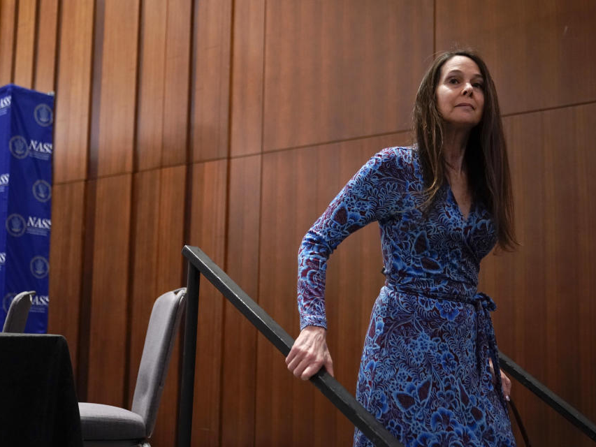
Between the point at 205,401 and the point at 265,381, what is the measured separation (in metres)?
0.52

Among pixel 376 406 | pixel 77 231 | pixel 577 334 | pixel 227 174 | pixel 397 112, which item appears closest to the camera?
pixel 376 406

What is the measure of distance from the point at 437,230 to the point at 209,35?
3.68 metres

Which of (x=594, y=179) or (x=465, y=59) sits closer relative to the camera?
(x=465, y=59)

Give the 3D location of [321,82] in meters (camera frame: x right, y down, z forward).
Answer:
(0.13, -0.81, 4.26)

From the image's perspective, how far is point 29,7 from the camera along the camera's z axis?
6.30 m

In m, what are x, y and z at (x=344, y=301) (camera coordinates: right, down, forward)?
(0.25, 0.42, 4.01)

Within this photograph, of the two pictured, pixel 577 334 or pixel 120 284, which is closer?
pixel 577 334

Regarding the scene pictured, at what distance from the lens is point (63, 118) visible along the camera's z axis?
19.4 ft

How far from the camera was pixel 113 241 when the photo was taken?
17.7ft

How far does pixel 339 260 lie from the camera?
13.3 feet

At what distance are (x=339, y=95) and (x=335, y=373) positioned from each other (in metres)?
1.54

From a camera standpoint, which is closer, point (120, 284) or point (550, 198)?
point (550, 198)

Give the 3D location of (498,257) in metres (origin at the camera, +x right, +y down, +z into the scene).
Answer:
(0.93, 0.16, 3.42)

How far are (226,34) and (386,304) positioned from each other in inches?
141

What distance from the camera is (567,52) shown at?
325cm

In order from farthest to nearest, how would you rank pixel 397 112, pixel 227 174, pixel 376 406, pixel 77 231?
pixel 77 231, pixel 227 174, pixel 397 112, pixel 376 406

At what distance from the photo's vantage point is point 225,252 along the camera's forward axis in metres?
4.64

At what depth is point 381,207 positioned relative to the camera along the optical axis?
1574 mm

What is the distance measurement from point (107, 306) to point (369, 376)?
417cm

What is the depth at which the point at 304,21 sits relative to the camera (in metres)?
4.36

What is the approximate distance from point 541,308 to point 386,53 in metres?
1.59

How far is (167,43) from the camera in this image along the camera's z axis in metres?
5.15
